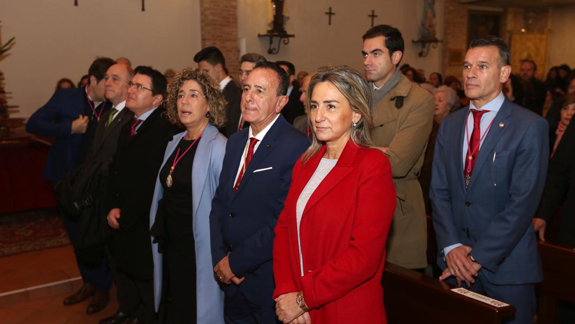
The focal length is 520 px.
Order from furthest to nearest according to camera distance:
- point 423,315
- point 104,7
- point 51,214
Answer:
1. point 104,7
2. point 51,214
3. point 423,315

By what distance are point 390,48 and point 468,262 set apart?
122 centimetres

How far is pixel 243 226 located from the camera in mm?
2461

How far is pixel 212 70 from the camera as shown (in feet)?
16.0

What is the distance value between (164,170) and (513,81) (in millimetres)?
3183

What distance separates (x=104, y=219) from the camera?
350 centimetres

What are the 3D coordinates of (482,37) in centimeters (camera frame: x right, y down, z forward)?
(92, -58, 242)

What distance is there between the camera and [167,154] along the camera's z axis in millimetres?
3076

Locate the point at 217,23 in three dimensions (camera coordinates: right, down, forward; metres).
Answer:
(-1.27, -2.50, 9.38)

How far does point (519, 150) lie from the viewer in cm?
225

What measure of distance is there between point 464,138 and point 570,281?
0.92 m

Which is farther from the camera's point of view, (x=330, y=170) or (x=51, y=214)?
(x=51, y=214)

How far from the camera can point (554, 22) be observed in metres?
13.9

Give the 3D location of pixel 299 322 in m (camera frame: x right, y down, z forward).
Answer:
(0.04, 0.59, 1.91)

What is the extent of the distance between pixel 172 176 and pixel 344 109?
134 centimetres

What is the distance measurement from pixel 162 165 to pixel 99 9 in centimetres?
627

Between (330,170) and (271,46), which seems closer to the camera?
(330,170)

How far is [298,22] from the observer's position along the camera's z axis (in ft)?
34.7

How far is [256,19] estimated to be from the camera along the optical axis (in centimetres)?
999

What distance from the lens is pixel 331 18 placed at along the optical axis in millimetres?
11078

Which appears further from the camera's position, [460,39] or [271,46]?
[460,39]

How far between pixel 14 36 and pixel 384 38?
6738mm

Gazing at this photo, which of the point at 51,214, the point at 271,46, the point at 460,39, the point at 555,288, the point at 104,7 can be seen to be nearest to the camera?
the point at 555,288
